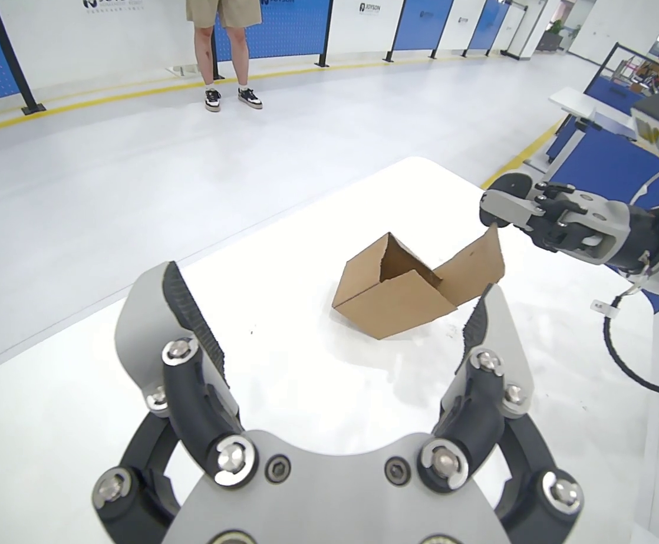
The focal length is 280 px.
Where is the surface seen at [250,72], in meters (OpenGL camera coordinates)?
(-0.791, 1.991, -2.751)

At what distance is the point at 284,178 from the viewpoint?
1.730 metres

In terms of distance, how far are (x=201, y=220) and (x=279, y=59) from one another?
2.460 meters

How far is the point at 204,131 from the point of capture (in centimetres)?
192.8

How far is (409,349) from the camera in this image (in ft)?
1.179

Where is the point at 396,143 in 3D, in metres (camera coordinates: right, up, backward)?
(0.557, 1.069, -2.321)

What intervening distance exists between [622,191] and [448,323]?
1020mm

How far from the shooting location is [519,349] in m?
0.088

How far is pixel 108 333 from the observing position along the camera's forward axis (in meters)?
0.307

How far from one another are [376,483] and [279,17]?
11.636 feet

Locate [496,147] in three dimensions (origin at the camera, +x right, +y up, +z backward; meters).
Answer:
(1.651, 1.236, -2.701)

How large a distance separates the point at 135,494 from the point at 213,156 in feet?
6.492

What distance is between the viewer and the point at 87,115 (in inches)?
71.89

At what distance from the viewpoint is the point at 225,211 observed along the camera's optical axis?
1.459 meters

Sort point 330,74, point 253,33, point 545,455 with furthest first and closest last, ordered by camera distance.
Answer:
point 330,74 → point 253,33 → point 545,455

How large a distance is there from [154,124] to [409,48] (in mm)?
3969

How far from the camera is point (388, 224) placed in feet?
1.681

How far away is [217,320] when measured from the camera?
1.117 ft

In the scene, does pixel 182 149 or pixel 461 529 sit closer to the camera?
pixel 461 529

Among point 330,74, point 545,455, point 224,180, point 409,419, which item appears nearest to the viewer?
point 545,455

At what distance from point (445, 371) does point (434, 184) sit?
440 millimetres

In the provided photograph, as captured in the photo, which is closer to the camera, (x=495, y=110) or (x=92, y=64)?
(x=92, y=64)

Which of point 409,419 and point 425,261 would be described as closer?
point 409,419
